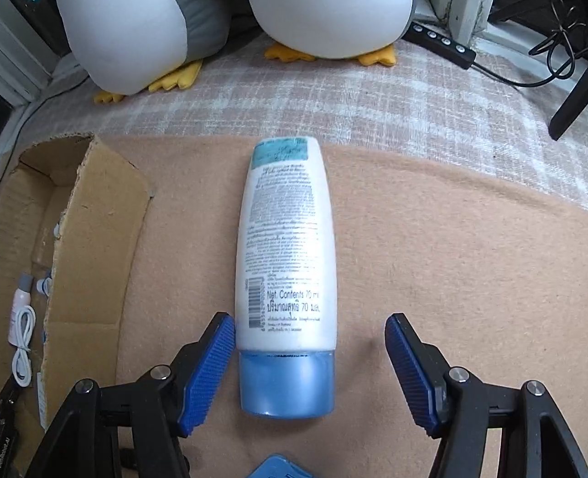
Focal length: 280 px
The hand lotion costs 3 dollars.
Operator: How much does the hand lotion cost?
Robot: 3 dollars
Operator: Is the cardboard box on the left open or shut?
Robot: Open
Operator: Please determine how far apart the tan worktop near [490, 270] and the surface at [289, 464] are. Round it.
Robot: roughly 6 in
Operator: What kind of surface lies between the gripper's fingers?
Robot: It is a flat, plain tan-brown surface.
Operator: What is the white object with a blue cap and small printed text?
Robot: It is a plastic bottle or squeeze tube with a product label.
